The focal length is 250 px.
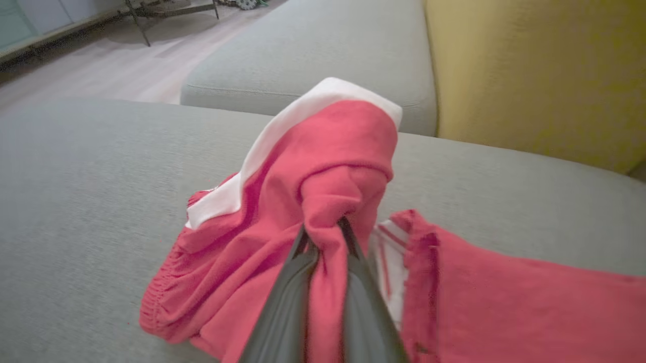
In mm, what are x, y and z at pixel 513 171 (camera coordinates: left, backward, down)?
(-208, -269, -34)

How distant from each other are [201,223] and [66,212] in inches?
7.36

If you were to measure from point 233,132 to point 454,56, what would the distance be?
1.273ft

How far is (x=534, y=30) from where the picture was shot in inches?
11.36

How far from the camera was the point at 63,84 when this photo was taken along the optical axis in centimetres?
130.9

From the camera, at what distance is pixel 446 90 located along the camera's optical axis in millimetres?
446

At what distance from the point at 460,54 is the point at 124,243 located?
0.511m

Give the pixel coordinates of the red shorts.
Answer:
(328, 151)

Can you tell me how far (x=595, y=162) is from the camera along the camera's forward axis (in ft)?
1.254

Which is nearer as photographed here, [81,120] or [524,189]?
[524,189]

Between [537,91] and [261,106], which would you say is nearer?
[537,91]

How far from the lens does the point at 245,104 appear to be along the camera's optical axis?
1.648 feet

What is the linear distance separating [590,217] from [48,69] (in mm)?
2503

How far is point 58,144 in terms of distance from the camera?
0.306 meters

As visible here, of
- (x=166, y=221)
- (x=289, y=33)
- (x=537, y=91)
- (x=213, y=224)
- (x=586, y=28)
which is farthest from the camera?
(x=289, y=33)

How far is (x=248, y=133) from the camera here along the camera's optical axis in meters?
0.308

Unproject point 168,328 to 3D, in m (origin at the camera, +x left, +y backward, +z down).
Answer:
(0.090, -0.141, 0.073)

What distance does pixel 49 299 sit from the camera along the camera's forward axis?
6.88 inches
